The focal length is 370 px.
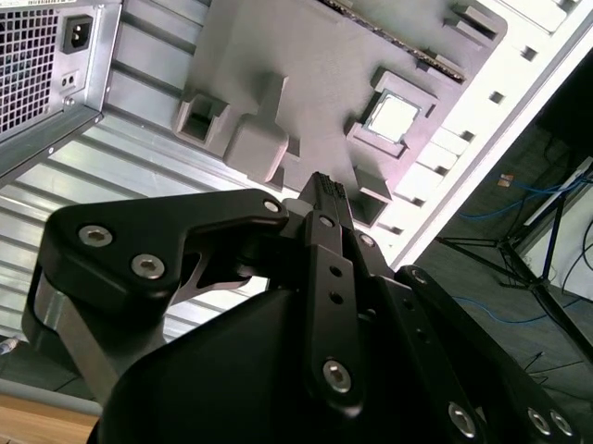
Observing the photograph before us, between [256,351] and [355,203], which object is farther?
[355,203]

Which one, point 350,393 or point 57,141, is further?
point 57,141

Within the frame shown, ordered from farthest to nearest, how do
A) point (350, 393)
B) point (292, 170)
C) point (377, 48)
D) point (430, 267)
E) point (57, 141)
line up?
1. point (430, 267)
2. point (292, 170)
3. point (377, 48)
4. point (57, 141)
5. point (350, 393)

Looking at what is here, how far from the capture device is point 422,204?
386 millimetres

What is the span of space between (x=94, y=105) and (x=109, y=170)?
0.068 metres

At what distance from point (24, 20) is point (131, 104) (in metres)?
0.123

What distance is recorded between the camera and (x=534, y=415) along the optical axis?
80mm

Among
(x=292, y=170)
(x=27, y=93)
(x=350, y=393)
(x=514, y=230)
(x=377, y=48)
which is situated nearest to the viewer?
(x=350, y=393)

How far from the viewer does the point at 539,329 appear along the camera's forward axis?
1755mm

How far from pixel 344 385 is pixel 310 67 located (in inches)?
11.28

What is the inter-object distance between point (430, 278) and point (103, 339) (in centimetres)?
9.9

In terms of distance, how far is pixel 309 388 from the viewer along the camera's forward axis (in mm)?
62

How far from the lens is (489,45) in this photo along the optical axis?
0.274 metres

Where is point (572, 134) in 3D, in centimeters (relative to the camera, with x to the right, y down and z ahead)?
(83.9, -25.9, 109.9)

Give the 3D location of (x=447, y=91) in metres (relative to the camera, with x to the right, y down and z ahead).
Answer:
(0.131, -0.111, 0.314)

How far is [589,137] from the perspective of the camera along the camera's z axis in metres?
1.039

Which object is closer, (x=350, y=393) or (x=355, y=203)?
(x=350, y=393)

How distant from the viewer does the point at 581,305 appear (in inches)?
64.54

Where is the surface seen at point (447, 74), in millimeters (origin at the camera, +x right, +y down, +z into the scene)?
(119, -114, 285)

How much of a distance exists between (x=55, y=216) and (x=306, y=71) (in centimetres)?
27.0

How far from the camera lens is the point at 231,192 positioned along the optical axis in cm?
11.3

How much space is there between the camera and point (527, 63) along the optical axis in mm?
309
